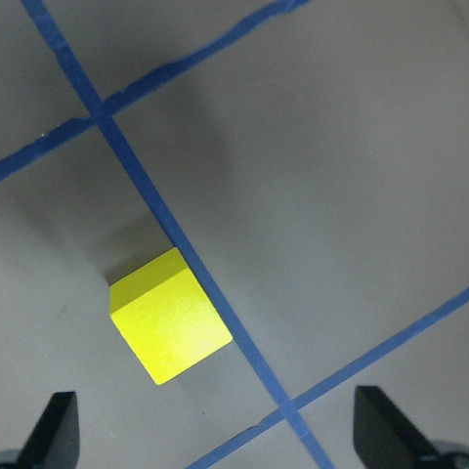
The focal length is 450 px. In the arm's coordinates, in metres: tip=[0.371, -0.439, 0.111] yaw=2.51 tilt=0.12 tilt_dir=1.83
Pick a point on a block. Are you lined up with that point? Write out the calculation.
Block: pixel (162, 313)
Where the gripper would land: (187, 315)
Error right in the image ≈ -0.013 m
Error up in the image ≈ 0.003 m
Image right, in the arm's axes = (cos(yaw), sin(yaw)) = (cos(2.51), sin(2.51)) = (-0.807, 0.590)
Image up, in the arm's axes = (-sin(yaw), cos(yaw)) = (-0.590, -0.807)
Move = error right * image right + error up * image up = -0.013 * (-0.807, 0.590) + 0.003 * (-0.590, -0.807) = (0.009, -0.010) m
New position = tip + move = (0.371, -0.439) + (0.009, -0.010) = (0.380, -0.449) m
Length of the move = sqrt(0.009^2 + (-0.010)^2) = 0.013 m
Lined up (within 0.02 m)? 0.013 < 0.02, so yes
